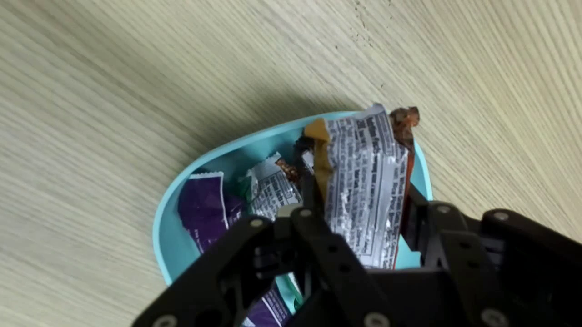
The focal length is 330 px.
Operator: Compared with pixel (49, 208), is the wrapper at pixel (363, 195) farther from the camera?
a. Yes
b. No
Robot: b
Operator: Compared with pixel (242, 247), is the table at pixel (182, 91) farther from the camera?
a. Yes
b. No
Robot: a
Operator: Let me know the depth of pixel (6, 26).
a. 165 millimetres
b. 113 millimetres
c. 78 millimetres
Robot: a
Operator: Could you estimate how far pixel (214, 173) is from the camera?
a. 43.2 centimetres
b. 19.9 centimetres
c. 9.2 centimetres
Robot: b
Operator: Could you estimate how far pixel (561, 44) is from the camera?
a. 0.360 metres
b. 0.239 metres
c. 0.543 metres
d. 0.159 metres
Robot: b
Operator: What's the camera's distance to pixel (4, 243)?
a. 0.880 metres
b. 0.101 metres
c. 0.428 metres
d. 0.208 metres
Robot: d
